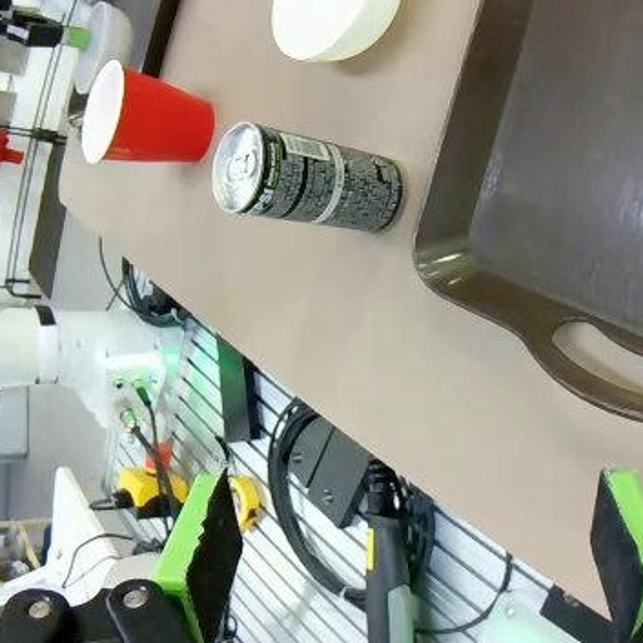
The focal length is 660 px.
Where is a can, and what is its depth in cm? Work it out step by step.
Location: (274, 173)
Edge pixels: (300, 222), (314, 139)
Apparent span = sqrt((314 - 300)^2 + (222 - 139)^2) = 84 px
Real span ≈ 4.9 cm
Depth = focal length * real span / apparent span = 660 * 4.9 / 84 = 38.5 cm
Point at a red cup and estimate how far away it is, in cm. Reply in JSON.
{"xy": [139, 119], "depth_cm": 54.5}
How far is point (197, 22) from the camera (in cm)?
66.6
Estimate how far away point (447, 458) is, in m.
0.390
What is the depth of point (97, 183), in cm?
84.7
